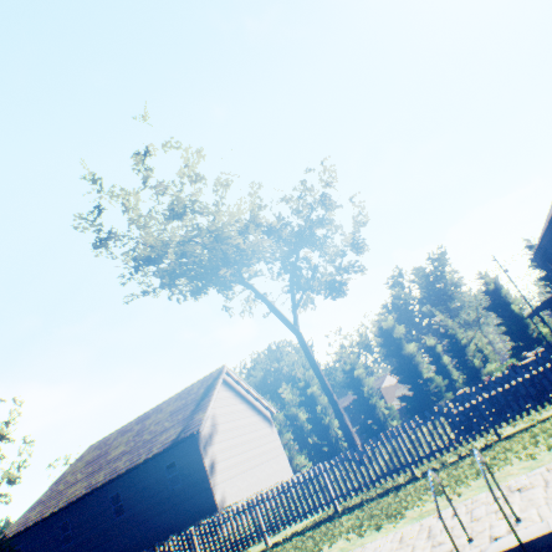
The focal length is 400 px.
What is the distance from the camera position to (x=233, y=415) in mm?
31632

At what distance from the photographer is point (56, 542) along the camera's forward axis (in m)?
31.1

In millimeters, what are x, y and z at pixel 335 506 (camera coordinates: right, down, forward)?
(1885, 6995, 12595)

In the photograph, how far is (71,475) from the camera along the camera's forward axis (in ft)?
115

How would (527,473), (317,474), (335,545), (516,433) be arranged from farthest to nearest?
(317,474)
(516,433)
(335,545)
(527,473)

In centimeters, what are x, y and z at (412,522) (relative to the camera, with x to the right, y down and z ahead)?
(260, 461, 764)

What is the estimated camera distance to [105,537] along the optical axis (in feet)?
95.7

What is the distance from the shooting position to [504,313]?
1458 inches

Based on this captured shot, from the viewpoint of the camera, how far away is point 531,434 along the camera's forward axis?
8.90 meters

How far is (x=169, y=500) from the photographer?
27368 mm

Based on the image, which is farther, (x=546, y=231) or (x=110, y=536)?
(x=110, y=536)

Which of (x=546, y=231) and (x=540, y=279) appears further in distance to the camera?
(x=540, y=279)

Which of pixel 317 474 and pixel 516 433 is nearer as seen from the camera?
pixel 516 433

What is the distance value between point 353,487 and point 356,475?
1.17 ft

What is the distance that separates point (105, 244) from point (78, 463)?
20.7 m

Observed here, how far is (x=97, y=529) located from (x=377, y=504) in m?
26.5

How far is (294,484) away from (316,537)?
2968 mm

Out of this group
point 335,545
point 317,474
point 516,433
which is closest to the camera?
point 335,545

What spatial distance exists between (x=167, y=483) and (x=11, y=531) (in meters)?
15.2

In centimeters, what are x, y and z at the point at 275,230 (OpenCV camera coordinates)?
(9, -325, 2777)

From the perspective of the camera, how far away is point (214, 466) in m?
27.2

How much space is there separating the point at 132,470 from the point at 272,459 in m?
10.4

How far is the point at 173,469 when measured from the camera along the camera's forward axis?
124 ft
